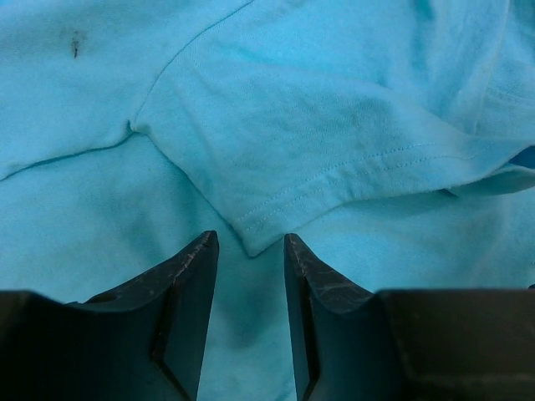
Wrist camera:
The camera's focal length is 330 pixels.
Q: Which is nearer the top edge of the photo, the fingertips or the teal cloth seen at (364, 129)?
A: the teal cloth seen at (364, 129)
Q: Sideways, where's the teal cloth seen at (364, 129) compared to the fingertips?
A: 5.0 cm to the right
